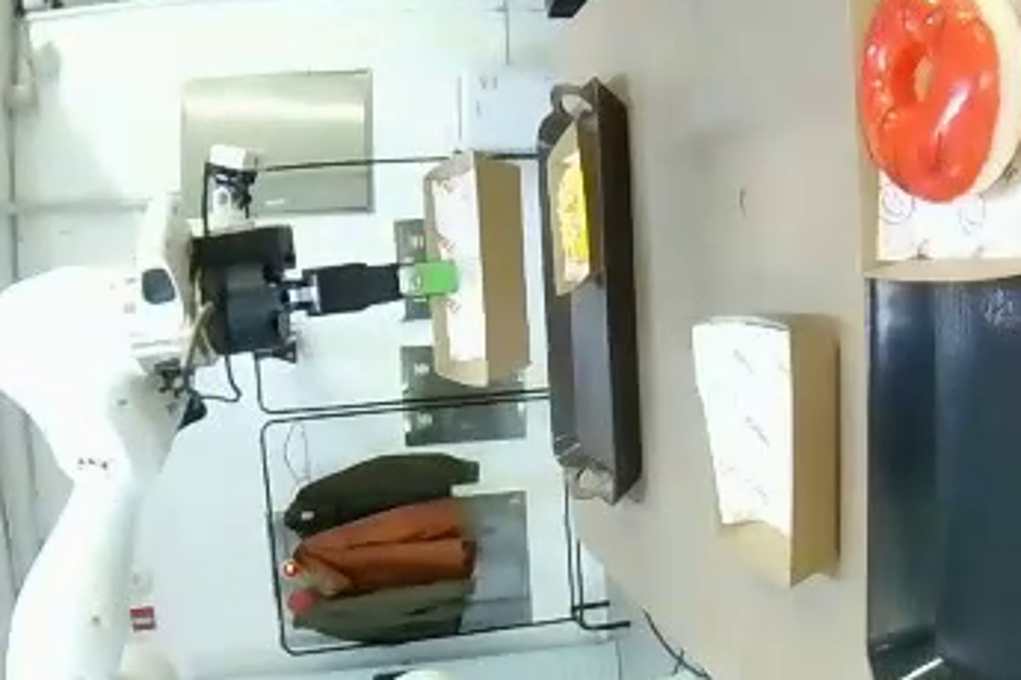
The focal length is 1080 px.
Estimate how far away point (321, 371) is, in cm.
435.0
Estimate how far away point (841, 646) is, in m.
0.589
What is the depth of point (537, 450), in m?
4.539
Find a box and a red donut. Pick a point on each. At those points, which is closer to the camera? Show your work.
Box: pixel (765, 368), depth ~ 62.4 cm
Red donut: pixel (942, 63), depth ~ 36.0 cm
Comparison: 36.0 < 62.4
Closer: red donut
